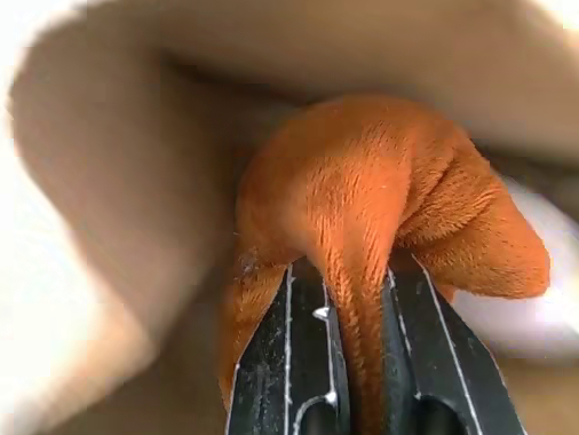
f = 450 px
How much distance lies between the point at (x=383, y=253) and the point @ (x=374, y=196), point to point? about 10mm
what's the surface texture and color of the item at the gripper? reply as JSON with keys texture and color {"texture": "fuzzy, short pile", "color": "orange"}
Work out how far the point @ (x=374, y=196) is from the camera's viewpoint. about 77mm
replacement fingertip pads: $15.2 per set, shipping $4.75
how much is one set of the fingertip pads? $15.2 per set
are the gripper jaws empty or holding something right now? The jaws are holding a piece of soft fabric-like material.
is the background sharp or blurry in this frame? blurry, looks like motion blur
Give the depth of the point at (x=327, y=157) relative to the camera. about 83mm
